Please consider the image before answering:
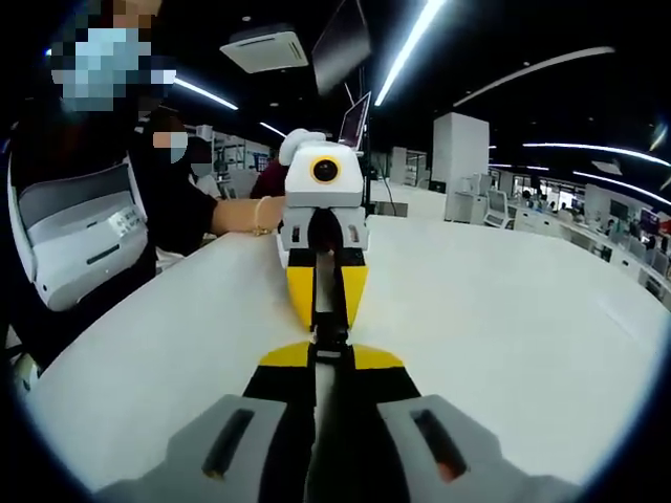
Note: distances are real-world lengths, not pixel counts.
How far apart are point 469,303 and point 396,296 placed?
83 millimetres

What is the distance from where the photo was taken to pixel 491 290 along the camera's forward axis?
0.742 feet

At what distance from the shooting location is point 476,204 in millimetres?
3206

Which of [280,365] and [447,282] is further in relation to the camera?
[447,282]

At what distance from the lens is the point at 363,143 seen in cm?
72.4

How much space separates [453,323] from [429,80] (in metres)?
4.17

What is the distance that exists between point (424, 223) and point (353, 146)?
0.41 m

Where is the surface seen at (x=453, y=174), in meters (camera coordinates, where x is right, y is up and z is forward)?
(2.390, 1.620, 3.821)

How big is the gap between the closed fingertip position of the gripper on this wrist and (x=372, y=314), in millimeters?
69

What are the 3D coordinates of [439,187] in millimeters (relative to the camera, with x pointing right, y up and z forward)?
(2265, 1463, 4271)

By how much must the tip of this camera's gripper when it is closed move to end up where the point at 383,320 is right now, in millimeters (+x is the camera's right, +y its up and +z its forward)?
(31, -2, 57)

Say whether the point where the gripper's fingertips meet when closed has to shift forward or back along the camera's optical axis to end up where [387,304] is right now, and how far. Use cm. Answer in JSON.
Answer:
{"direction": "forward", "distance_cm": 8.0}

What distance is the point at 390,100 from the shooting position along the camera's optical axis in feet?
12.27

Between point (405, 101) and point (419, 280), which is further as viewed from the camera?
point (405, 101)

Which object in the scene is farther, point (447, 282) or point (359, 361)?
point (447, 282)

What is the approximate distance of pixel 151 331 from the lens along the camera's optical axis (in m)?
0.13

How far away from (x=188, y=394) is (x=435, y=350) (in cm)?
17.8

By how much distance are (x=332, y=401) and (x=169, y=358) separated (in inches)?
4.76

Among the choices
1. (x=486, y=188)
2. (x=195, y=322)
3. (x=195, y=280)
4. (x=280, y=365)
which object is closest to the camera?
(x=280, y=365)

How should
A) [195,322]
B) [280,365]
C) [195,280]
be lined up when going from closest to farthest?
[280,365] < [195,322] < [195,280]

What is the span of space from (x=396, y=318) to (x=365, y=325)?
31 millimetres

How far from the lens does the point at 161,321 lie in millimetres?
149

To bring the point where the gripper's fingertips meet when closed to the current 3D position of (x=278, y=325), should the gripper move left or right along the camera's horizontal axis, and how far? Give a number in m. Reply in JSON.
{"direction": "left", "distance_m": 0.059}

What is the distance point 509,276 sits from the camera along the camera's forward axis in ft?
0.86

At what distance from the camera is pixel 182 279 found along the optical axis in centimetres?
22.3

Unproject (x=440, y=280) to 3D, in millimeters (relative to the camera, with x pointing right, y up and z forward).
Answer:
(131, -32, 253)

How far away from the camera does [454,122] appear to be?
3419 millimetres
